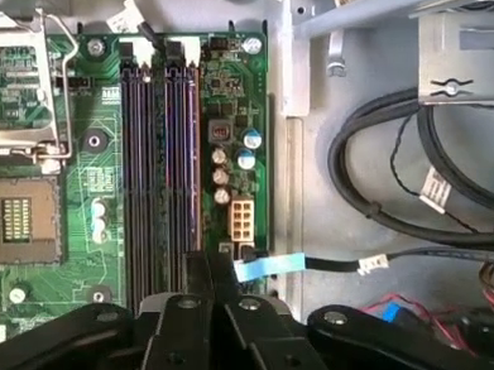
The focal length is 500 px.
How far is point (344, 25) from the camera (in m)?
0.170
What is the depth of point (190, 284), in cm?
13.9
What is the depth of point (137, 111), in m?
0.227
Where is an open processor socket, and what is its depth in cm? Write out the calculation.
Location: (15, 214)
Endpoints: (17, 179), (19, 263)
Size in pixels = sqrt((19 - 17)**2 + (263 - 179)**2) = 84 px
Real size ~ 4.0 cm
Depth = focal length * real size / size in pixels = 500 * 4.0 / 84 = 23.8 cm
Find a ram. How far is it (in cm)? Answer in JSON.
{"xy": [176, 159], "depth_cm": 22.8}
